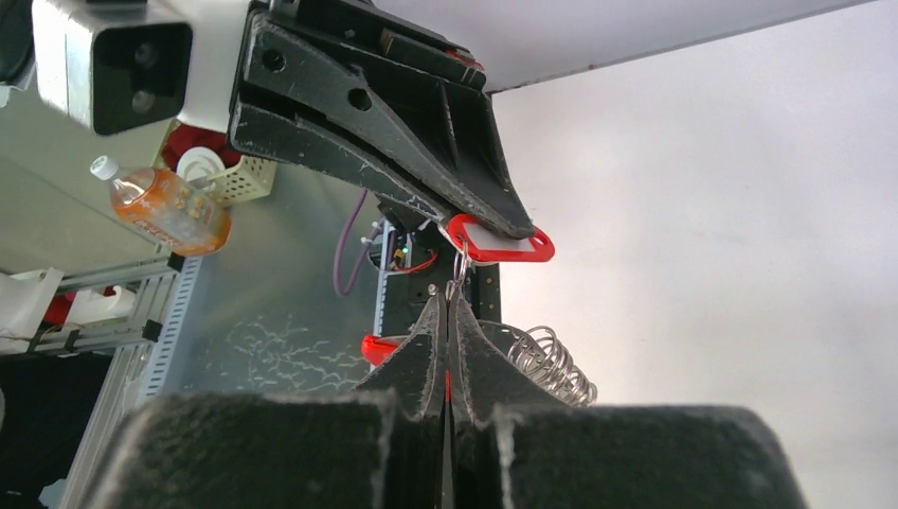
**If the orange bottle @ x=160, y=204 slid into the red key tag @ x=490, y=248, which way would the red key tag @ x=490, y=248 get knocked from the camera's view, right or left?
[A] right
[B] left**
A

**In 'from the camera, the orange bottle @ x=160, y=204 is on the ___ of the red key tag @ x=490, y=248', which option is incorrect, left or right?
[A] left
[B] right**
B

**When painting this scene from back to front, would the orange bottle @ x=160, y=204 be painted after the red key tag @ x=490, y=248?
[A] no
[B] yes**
A

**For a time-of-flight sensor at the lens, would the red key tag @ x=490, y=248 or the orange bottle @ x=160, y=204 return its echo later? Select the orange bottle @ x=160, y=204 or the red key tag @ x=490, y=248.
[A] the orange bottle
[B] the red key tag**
A

